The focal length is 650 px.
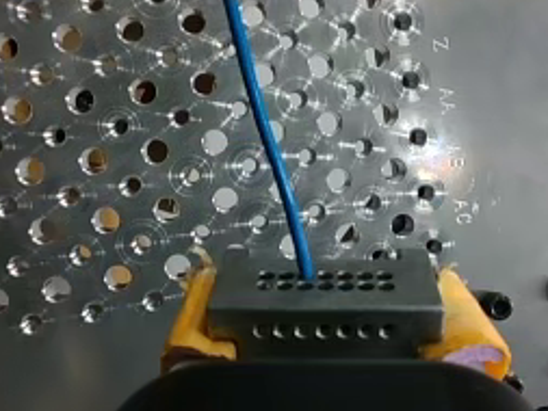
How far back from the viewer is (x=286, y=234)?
22.6cm

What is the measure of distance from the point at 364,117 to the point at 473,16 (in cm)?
5.2

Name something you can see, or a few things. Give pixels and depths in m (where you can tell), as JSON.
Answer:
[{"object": "connector", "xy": [321, 290]}, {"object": "perforated table", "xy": [14, 146], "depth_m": 0.217}]

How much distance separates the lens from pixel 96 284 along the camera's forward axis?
224 mm

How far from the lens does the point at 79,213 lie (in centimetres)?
22.1

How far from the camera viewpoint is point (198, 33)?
218 millimetres

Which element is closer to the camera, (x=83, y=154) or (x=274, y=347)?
(x=274, y=347)

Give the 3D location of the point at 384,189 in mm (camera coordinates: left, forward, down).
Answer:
(-39, 227, -6)

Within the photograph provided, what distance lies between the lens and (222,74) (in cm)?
21.9

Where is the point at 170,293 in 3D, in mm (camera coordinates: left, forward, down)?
(35, 226, 30)

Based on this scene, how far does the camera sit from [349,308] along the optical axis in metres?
0.105

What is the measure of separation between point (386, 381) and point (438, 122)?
16.5 cm

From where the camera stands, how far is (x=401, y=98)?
8.83 inches

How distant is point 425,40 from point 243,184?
8.0 cm

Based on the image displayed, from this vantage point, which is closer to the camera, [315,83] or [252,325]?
[252,325]

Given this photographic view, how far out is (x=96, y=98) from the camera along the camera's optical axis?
218 millimetres

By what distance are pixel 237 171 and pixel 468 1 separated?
10.0 centimetres
